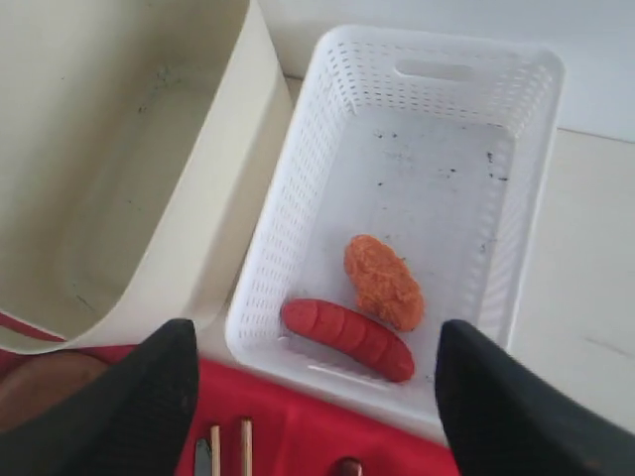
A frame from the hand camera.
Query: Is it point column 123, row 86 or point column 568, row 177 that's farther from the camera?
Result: Point column 123, row 86.
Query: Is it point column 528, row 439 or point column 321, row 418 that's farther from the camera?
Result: Point column 321, row 418.
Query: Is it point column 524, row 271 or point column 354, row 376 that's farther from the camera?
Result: Point column 354, row 376.
